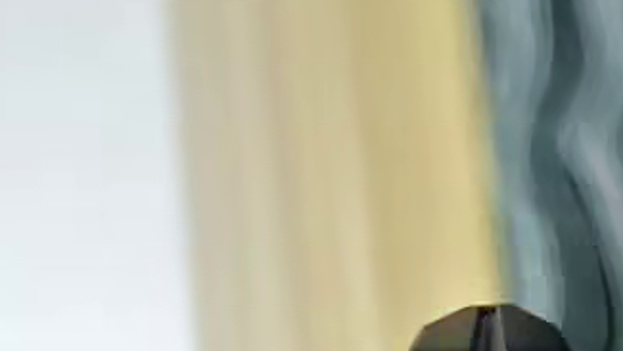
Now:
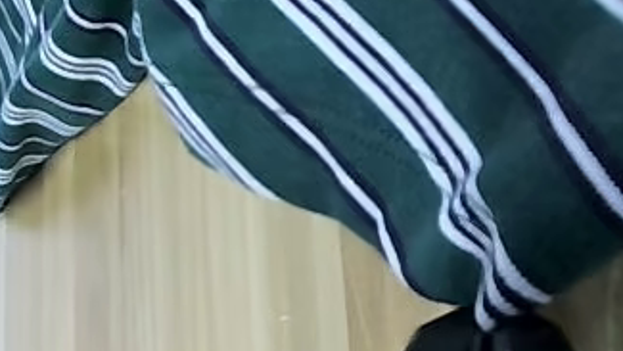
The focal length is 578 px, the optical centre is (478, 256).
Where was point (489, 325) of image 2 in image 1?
on the gripper
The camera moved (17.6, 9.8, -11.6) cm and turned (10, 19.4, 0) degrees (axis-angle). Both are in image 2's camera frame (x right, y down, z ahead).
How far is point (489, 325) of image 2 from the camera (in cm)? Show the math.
In image 1: it moves with the camera, so can't triangulate
Depth ≈ 8.2 cm
